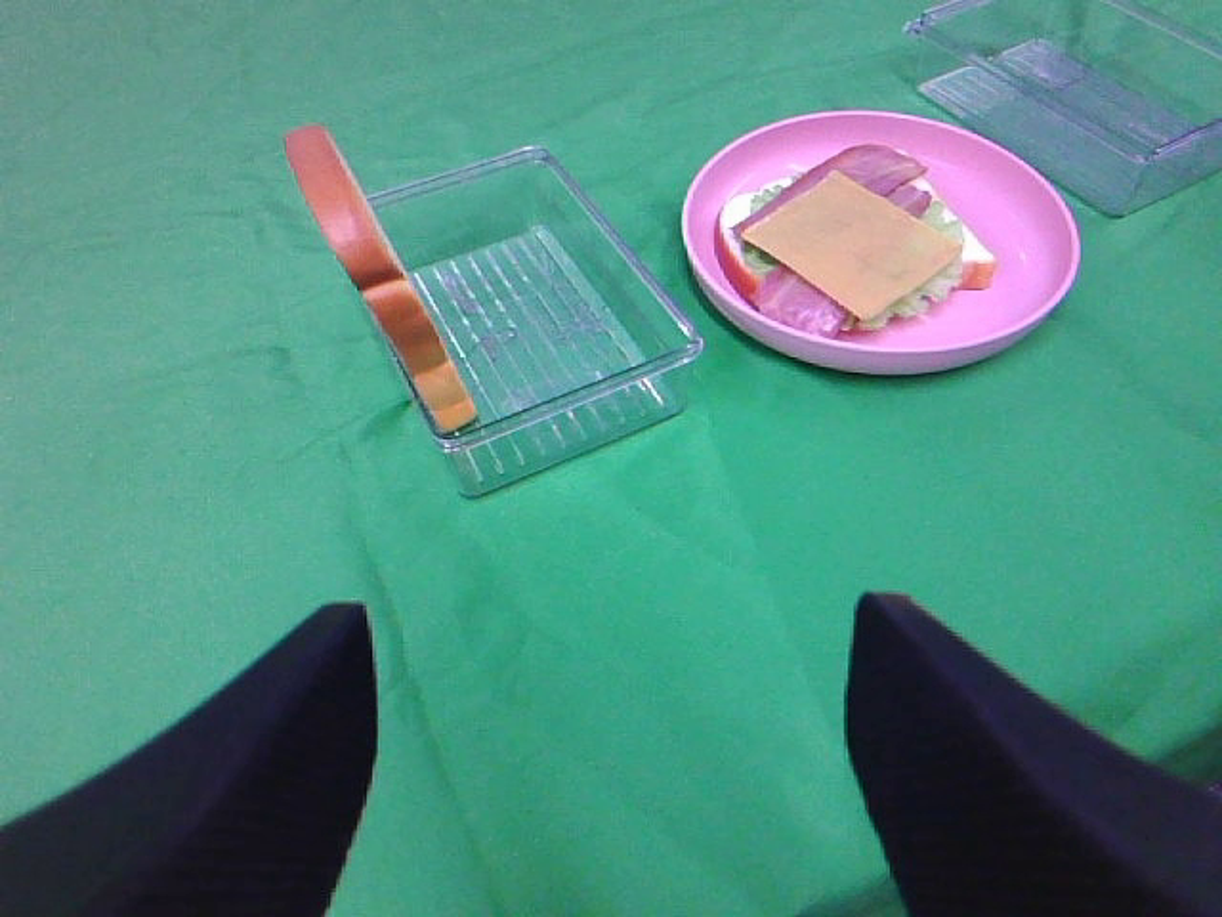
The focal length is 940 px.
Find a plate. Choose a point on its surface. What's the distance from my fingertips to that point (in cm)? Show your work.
Where the fingertips would meet: at (606, 664), depth ≈ 12.1 cm
Plate: at (1003, 199), depth ≈ 54.9 cm
Forward = object depth − fingertip depth = 54.9 − 12.1 = 42.8 cm
Right of the fingertips ≈ 22.9 cm
Down from the fingertips ≈ -15.7 cm
Total distance = √(forward² + right² + down²) = √(42.8² + 22.9² + (-15.7)²) = 51.0 cm
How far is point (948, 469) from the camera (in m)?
0.444
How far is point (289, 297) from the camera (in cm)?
54.5
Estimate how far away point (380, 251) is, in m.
0.389
